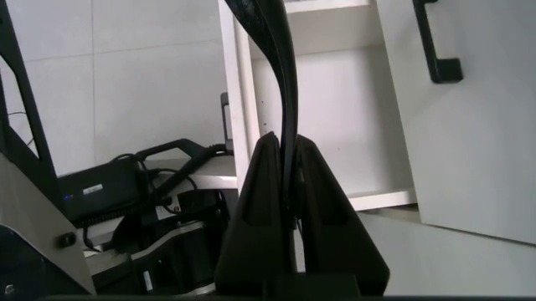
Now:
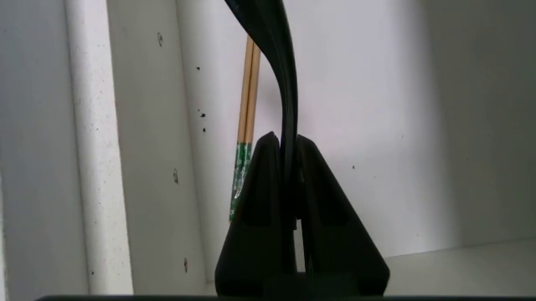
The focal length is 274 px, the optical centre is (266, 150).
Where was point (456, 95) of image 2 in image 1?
[391, 112]
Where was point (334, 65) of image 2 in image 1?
[334, 99]
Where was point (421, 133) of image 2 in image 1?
[375, 130]
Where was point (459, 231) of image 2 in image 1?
[394, 175]
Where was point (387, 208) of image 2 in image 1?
[359, 164]
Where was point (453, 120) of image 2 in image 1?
[390, 124]
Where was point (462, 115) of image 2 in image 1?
[395, 121]
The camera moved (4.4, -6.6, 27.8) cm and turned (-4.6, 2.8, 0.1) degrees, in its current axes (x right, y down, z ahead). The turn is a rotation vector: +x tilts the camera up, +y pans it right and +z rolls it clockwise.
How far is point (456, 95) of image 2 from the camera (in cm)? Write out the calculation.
Match in image 1: (391, 112)
Lens distortion: small
Without the rotation = (391, 112) rotated by (4.6, -2.8, -0.1) degrees = (377, 90)
Disparity in x = 377 - 456 = -79 px
Pixels from centre = 377 - 266 = 111 px
Depth = (focal length * move right - pixels from centre * move ahead) / disparity = (274 * 4.4 - 111 * 27.8) / (-79) = (1205.6 - 3085.8) / (-79) = -1880.2 / (-79) = 23.8 cm
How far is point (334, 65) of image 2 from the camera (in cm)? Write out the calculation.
Match in image 1: (334, 99)
Lens distortion: small
Without the rotation = (334, 99) rotated by (4.6, -2.8, -0.1) degrees = (321, 76)
Disparity in x = 321 - 334 = -13 px
Pixels from centre = 321 - 266 = 55 px
Depth = (focal length * move right - pixels from centre * move ahead) / disparity = (274 * 4.4 - 55 * 27.8) / (-13) = (1205.6 - 1529) / (-13) = -323.4 / (-13) = 24.9 cm
